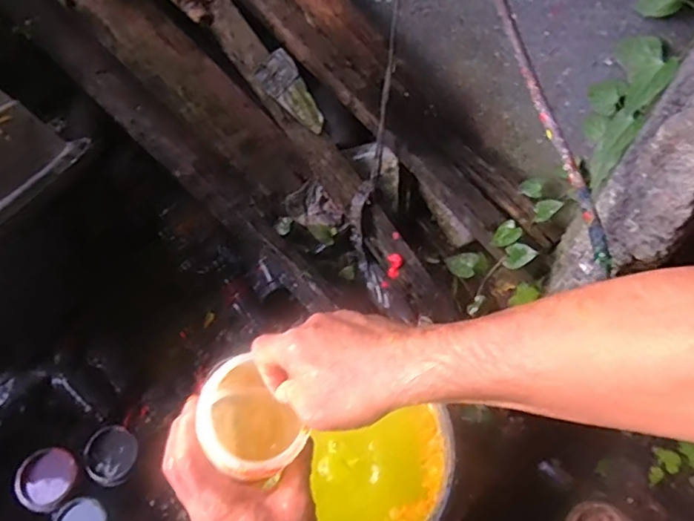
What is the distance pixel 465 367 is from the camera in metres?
0.332

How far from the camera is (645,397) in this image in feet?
0.968

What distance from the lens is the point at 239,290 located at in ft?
3.762

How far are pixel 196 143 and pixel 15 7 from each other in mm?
457

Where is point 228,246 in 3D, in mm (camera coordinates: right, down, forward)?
(-261, -32, 1229)

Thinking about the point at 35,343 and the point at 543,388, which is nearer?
the point at 543,388

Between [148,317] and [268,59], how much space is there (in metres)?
0.552

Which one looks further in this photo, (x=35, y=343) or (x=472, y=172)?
(x=472, y=172)

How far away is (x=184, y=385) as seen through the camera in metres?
1.111

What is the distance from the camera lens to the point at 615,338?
0.295 metres

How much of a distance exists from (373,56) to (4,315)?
800 millimetres

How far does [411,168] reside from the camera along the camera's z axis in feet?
3.610

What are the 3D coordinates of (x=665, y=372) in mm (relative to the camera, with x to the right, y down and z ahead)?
(161, 57, 281)

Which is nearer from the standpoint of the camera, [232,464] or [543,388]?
[543,388]

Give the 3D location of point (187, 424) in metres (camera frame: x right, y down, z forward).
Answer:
(-0.126, 0.130, 0.443)

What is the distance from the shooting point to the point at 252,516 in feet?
1.394

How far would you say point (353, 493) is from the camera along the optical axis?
2.309 feet

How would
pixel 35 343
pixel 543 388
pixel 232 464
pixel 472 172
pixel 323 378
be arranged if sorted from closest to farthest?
pixel 543 388, pixel 323 378, pixel 232 464, pixel 35 343, pixel 472 172

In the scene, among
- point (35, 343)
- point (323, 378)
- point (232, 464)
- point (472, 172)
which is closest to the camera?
point (323, 378)

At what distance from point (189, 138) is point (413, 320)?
56.1cm

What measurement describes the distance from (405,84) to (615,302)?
833 millimetres

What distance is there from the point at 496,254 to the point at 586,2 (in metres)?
0.457

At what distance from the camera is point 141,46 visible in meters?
1.021
